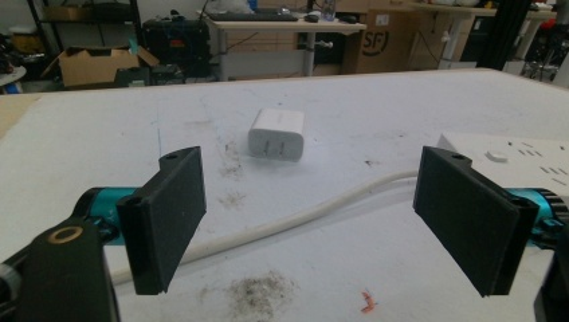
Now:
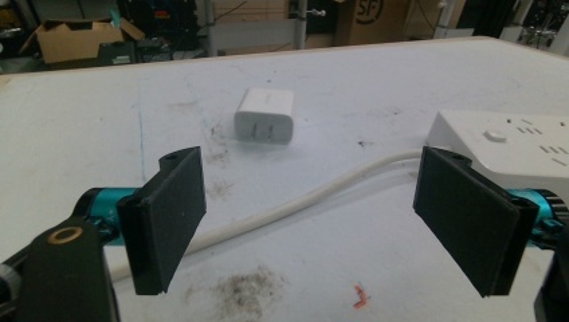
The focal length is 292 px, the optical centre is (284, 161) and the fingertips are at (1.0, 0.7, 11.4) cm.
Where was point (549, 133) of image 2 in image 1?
[549, 156]
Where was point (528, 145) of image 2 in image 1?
[528, 166]
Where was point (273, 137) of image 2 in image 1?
[284, 153]
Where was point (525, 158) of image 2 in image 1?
[526, 177]
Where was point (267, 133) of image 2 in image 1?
[279, 150]
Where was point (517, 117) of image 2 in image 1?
[518, 140]
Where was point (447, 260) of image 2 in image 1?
[451, 272]
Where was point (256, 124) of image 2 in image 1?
[269, 141]
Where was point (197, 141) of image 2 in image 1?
[212, 156]
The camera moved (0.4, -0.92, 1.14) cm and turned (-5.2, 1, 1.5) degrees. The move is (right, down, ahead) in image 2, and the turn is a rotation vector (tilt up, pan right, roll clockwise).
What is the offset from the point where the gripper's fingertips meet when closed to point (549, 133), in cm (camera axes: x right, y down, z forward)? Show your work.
In image 1: (549, 156)
Lens distortion: small
With the camera's turn undone = (549, 156) rotated by (5.2, -1, -1.5) degrees = (541, 123)
Disparity in y = 123 − 133 = -10 px
Pixels from centre = 123 − 161 = -38 px
Depth = (focal length × move down − pixels from centre × move ahead) / disparity = (292 × (-0.92) − (-38) × 1.14) / (-10) = (-268.64 − (-43.32)) / (-10) = -225.32 / (-10) = 22.5 cm
Right of the camera ≈ 20.6 cm
Down from the camera ≈ -2.2 cm
Offset = (right, down, depth) − fingertips = (20.6, -2.2, 22.5) − (1.0, 0.7, 11.4) = (19.6, -2.9, 11.1) cm
Between the fingers? no
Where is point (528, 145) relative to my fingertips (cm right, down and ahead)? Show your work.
In image 1: (528, 166)
Lens distortion: small
With the camera's turn undone = (528, 166) rotated by (5.2, -1, -1.5) degrees = (520, 133)
Disparity in y = 133 − 145 = -12 px
Pixels from centre = 133 − 161 = -28 px
Depth = (focal length × move down − pixels from centre × move ahead) / disparity = (292 × (-0.92) − (-28) × 1.14) / (-12) = (-268.64 − (-31.92)) / (-12) = -236.72 / (-12) = 19.7 cm
Right of the camera ≈ 16.6 cm
Down from the camera ≈ -1.1 cm
Offset = (right, down, depth) − fingertips = (16.6, -1.1, 19.7) − (1.0, 0.7, 11.4) = (15.6, -1.8, 8.3) cm
Between the fingers? no
